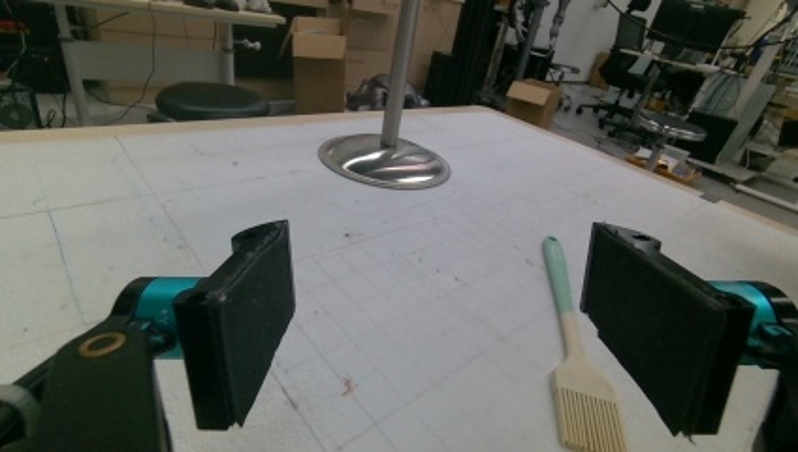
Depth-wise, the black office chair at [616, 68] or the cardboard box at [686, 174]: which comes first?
cardboard box

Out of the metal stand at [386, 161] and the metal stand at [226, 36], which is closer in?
metal stand at [386, 161]

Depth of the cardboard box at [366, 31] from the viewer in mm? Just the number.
2701

